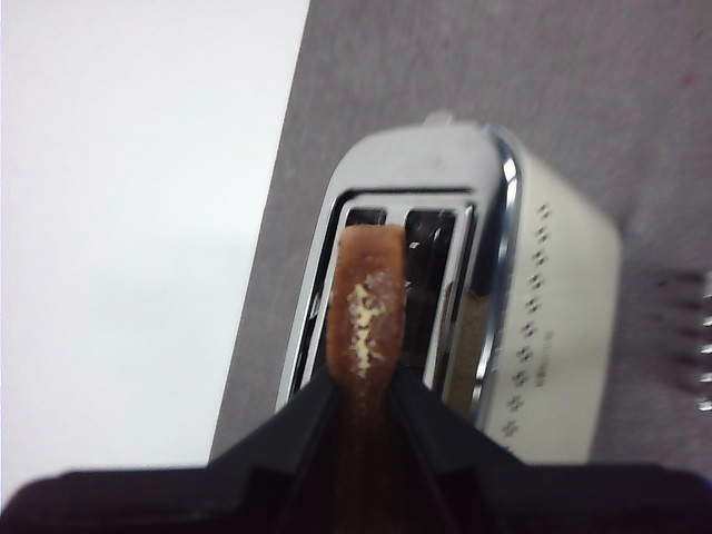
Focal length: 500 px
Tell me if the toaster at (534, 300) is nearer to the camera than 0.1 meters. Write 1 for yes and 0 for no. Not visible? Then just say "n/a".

0

